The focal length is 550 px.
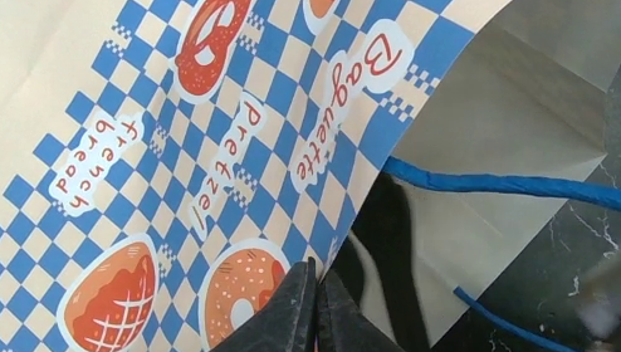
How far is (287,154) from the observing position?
0.555ft

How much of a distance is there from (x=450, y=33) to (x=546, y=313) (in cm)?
26.1

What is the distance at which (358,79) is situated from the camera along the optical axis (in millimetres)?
141

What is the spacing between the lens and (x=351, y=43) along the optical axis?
14.8 cm

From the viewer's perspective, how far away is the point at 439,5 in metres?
0.128

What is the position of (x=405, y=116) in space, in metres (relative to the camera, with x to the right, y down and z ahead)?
(0.022, -0.013, 0.124)

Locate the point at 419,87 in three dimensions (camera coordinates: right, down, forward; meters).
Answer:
(0.025, -0.020, 0.124)

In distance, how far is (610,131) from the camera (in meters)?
0.327

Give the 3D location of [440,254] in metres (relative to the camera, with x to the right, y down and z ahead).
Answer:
(0.080, 0.049, 0.331)

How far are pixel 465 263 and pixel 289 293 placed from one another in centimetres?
24.3

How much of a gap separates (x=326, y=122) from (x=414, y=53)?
3.3 cm

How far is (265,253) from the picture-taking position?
0.170 m

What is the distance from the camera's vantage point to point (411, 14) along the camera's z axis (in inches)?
5.22

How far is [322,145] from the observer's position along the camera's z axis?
0.151 m

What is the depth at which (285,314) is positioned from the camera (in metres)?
0.099
